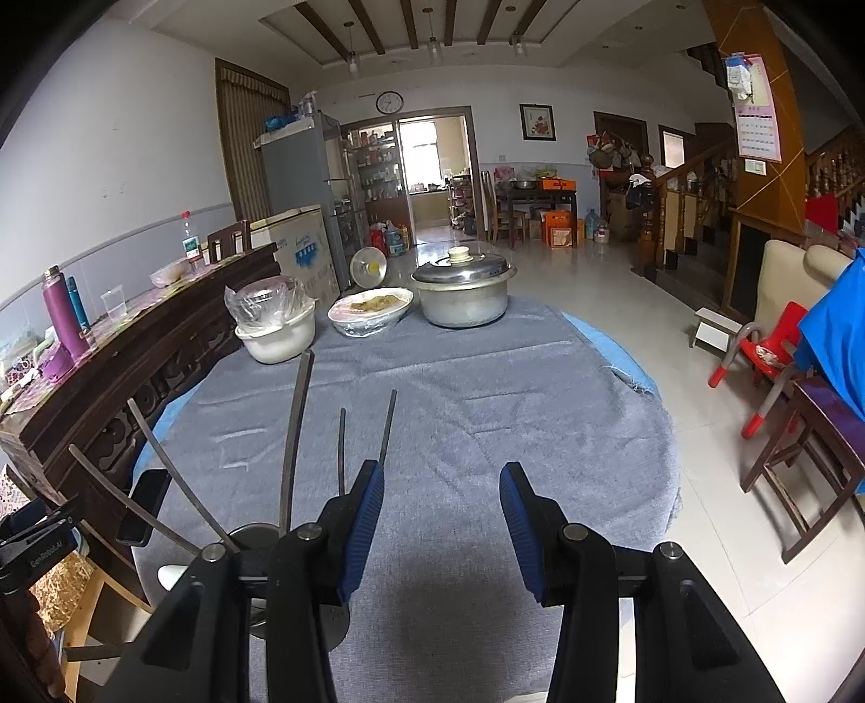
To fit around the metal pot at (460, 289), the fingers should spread 18.7 cm.
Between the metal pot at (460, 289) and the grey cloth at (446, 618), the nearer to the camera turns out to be the grey cloth.
